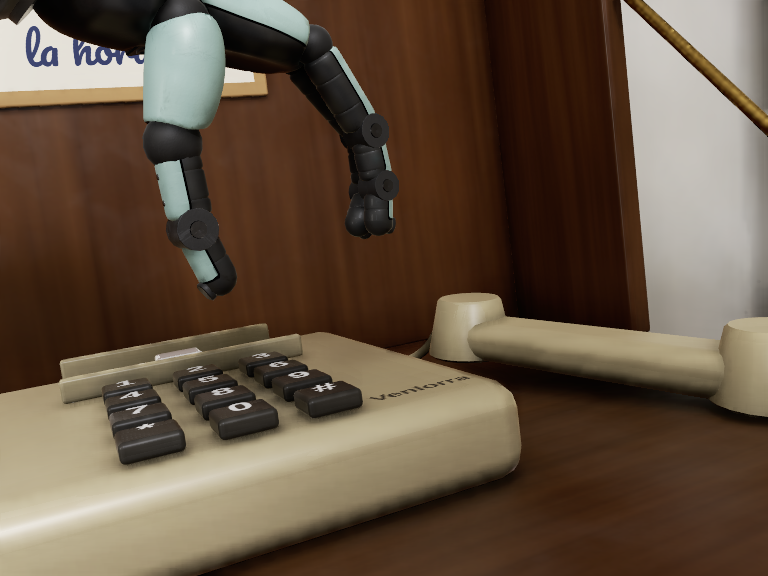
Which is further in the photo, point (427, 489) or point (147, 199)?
point (147, 199)

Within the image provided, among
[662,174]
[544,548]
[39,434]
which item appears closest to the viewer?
[544,548]

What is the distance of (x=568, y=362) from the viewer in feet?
1.222

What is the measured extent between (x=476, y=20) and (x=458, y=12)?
0.061 ft

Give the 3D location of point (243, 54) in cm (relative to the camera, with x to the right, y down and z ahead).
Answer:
(-4.9, -8.2, 24.5)

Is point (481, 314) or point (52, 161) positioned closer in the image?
point (481, 314)

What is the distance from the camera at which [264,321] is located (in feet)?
1.761

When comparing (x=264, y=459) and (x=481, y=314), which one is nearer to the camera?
(x=264, y=459)

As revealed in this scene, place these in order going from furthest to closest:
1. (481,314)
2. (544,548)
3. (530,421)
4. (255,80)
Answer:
1. (255,80)
2. (481,314)
3. (530,421)
4. (544,548)

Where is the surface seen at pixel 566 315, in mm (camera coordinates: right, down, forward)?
(148, 22, 569)

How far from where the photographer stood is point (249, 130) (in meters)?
0.526

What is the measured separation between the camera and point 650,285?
2.363 feet

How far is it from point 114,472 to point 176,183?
94mm

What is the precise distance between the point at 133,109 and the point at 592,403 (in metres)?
0.363

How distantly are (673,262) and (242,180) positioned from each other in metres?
0.462

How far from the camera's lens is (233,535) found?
0.737ft

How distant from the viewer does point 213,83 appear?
22.2 cm

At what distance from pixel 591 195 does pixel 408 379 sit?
29.0cm

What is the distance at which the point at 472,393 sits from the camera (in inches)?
10.48

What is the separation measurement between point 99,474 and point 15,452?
60 millimetres

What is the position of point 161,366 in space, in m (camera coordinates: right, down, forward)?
(-0.110, 0.039, 0.346)

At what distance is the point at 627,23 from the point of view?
694 millimetres

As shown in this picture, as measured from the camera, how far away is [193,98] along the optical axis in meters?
0.219
